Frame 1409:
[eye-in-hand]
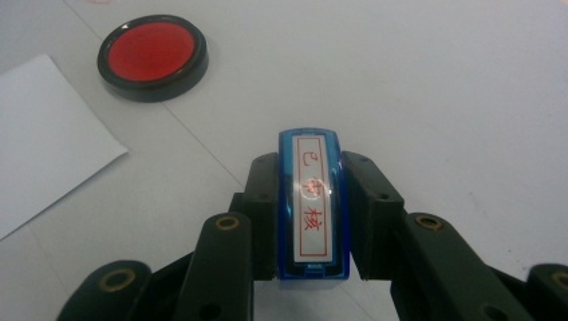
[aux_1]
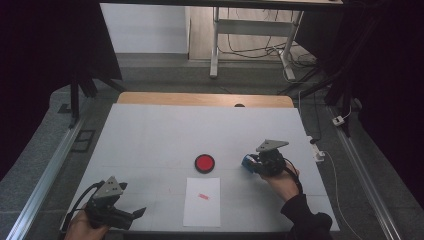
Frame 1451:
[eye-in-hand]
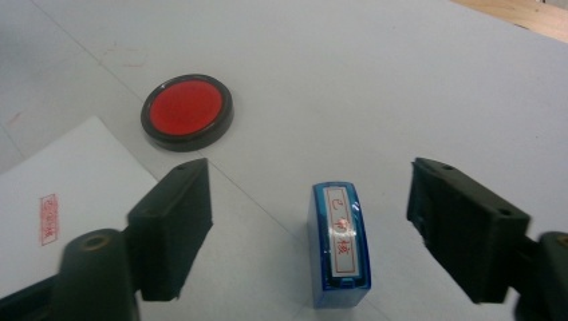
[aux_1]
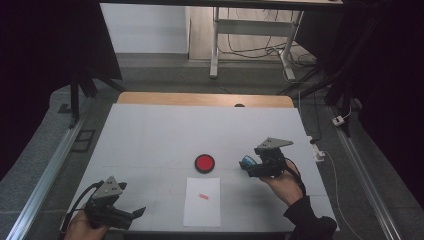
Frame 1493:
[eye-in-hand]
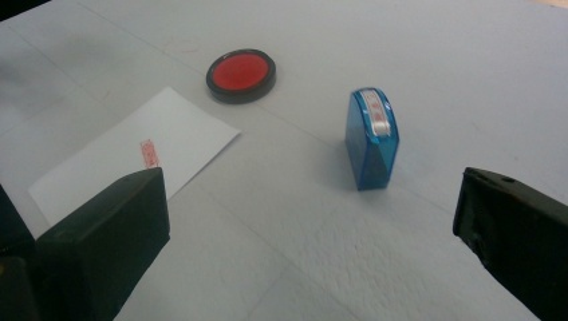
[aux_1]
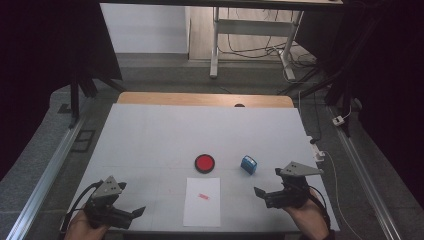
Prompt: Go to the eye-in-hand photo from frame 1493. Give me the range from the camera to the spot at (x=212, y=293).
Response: 18.0 centimeters

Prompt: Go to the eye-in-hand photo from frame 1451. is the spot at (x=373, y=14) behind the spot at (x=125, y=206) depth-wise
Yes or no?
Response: yes

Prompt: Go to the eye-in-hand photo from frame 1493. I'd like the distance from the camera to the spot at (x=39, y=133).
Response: 28.3 centimeters

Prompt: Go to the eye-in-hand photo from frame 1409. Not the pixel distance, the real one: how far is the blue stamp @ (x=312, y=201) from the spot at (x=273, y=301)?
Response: 6.7 centimeters

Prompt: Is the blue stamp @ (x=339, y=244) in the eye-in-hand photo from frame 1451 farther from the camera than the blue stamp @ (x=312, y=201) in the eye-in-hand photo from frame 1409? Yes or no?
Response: yes

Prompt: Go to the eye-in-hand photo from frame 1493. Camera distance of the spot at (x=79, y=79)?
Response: 32.6 centimeters

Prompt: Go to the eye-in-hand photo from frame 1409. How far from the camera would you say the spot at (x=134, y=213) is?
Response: 14.7 centimeters

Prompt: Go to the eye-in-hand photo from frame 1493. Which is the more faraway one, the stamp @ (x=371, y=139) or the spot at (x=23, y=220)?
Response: the spot at (x=23, y=220)

